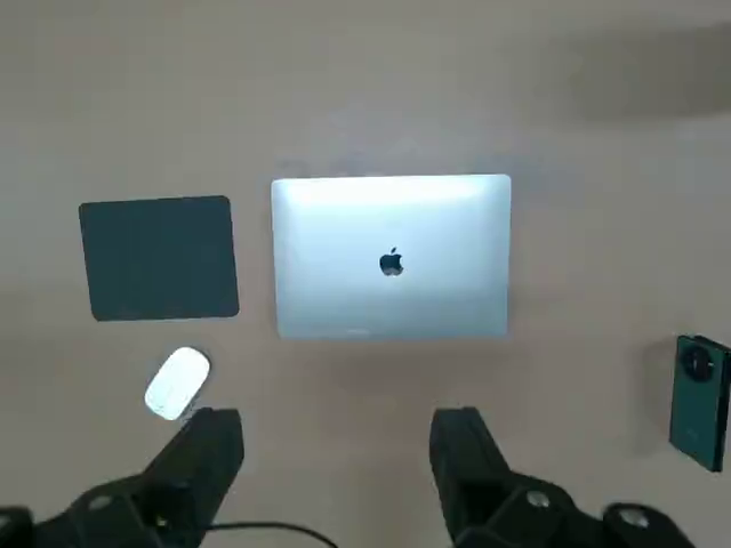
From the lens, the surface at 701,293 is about 23 inches away.
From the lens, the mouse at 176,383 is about 24 inches away.
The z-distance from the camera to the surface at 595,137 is 22 inches.
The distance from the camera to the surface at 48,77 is 23 inches.
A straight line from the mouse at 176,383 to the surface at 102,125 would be 14 inches long.
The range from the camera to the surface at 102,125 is 23 inches.
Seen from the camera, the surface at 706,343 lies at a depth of 22 inches.
